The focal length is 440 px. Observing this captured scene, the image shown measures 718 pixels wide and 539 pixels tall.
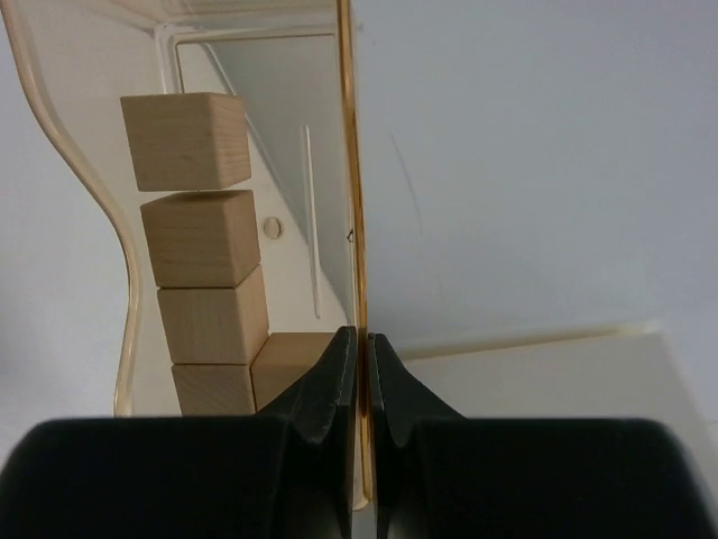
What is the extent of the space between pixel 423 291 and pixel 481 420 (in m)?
0.761

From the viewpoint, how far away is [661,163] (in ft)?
1.861

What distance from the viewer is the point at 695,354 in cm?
86.7

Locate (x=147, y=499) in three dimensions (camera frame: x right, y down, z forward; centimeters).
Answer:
(-1.5, 1.5, 3.0)

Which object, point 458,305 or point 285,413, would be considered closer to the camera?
point 285,413

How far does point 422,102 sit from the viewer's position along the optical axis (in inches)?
20.59

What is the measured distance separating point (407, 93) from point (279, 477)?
53.5cm

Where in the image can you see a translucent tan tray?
[350, 168]

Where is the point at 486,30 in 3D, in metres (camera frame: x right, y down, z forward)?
(0.125, -0.256, 0.460)

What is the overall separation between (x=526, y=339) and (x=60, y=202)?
81.0cm

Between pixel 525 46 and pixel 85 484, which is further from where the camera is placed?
pixel 525 46

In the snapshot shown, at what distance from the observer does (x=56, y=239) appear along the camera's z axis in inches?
9.29

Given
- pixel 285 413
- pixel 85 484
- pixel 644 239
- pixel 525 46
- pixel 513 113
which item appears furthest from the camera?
pixel 644 239

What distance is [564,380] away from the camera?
0.808m

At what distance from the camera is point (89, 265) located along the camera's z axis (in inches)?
10.00

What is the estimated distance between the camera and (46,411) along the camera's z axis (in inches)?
8.50

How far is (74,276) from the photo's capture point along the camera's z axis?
24.3 centimetres

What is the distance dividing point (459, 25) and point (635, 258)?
18.71 inches
